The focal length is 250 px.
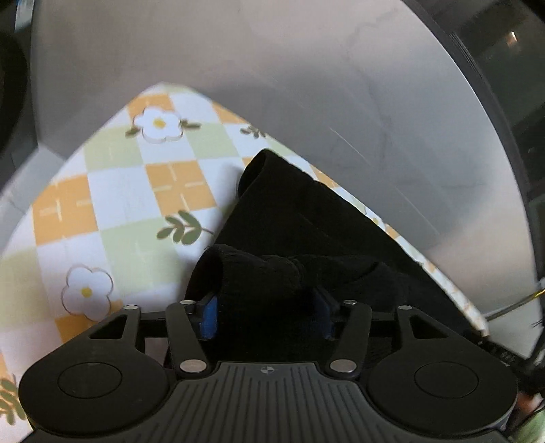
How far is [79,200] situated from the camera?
0.508 ft

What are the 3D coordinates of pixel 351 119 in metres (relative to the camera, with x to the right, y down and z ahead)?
(0.154, -0.218, 0.463)

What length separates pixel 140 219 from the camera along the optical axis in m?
0.180

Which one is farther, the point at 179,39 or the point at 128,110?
the point at 179,39

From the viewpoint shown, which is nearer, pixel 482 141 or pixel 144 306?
pixel 144 306

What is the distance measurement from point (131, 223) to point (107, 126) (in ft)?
0.370

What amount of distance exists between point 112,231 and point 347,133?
1.546ft

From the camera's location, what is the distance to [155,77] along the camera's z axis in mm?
456

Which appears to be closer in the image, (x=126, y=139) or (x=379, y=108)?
(x=126, y=139)

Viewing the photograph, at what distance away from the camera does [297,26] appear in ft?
1.105

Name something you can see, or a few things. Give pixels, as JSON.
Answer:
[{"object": "pants", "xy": [307, 222]}, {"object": "dark washing machine", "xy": [10, 102]}]

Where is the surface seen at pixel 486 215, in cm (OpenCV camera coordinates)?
(56.8, -3.4, 50.0)

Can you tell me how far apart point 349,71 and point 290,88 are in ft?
0.397

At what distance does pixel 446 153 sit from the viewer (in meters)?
0.450

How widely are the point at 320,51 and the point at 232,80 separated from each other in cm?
18.6

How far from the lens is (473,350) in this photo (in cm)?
5.3

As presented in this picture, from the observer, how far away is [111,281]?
0.148 m

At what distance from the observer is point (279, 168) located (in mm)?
212
